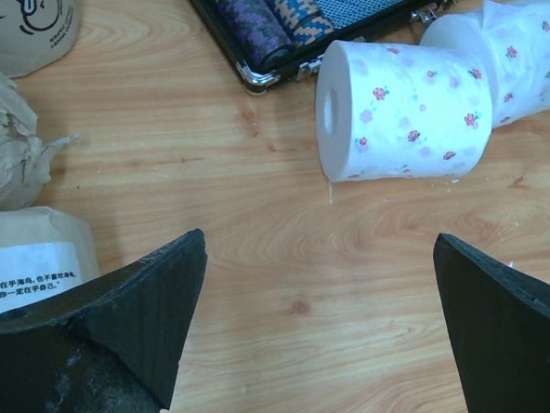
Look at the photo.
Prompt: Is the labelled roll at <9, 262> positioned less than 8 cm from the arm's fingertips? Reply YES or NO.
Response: NO

